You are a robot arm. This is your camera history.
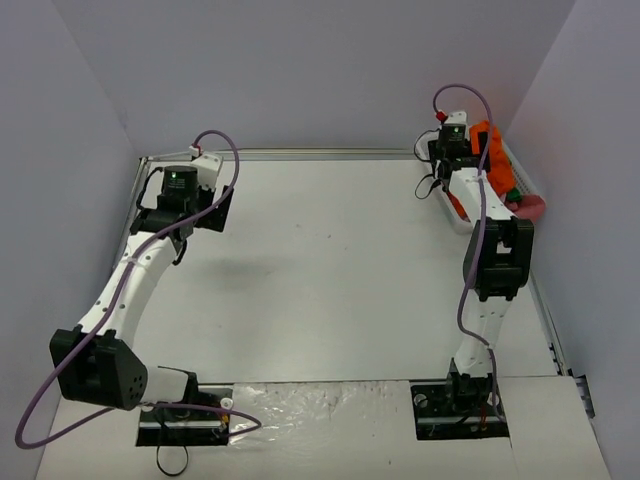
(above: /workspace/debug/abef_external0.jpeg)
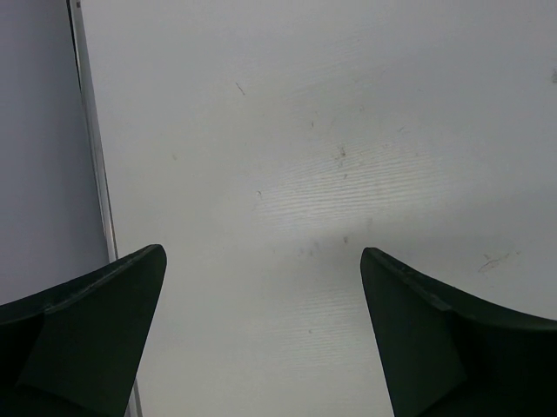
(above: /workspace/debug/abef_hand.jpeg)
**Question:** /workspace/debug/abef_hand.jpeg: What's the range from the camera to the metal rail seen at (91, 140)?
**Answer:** 0.444 m

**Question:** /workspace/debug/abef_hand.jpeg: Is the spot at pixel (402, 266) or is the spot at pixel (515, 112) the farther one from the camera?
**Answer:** the spot at pixel (515, 112)

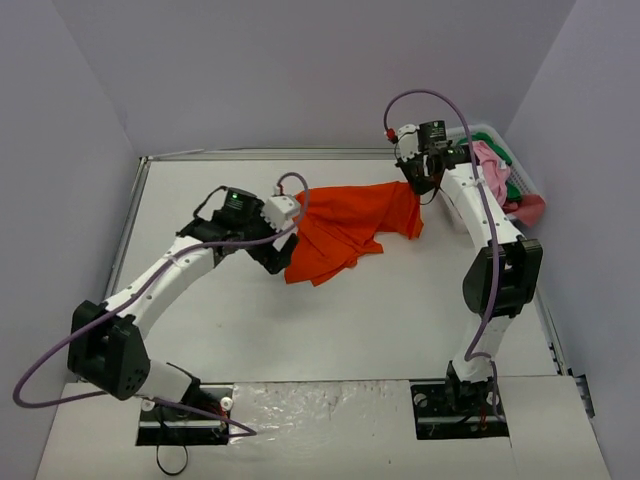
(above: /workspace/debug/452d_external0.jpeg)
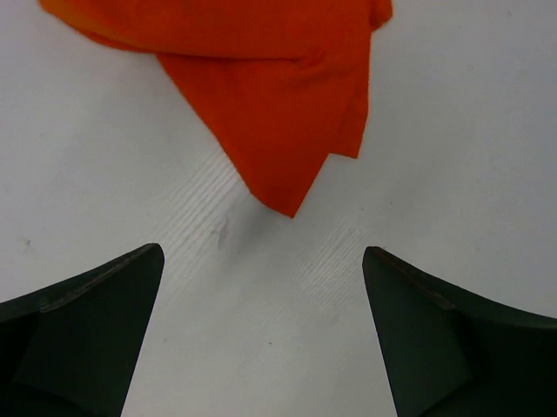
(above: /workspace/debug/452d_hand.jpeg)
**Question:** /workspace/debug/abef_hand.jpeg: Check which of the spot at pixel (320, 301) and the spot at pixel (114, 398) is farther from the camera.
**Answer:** the spot at pixel (320, 301)

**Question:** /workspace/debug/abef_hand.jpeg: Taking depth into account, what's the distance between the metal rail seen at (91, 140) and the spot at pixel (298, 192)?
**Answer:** 0.291 m

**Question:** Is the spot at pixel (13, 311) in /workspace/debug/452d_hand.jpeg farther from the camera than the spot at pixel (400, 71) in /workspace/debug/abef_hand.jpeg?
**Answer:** no

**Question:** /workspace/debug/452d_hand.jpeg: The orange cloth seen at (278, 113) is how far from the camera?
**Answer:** 0.272 m

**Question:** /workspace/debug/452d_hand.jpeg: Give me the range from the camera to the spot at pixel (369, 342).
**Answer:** 0.303 m

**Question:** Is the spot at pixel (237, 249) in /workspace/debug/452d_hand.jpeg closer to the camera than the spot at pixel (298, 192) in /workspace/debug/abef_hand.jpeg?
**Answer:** yes

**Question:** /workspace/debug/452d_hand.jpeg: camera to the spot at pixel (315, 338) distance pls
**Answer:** 0.301 m

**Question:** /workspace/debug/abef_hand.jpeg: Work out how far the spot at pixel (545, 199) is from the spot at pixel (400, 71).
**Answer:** 0.171 m

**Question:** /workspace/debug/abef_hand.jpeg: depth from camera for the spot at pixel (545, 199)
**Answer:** 0.290 m

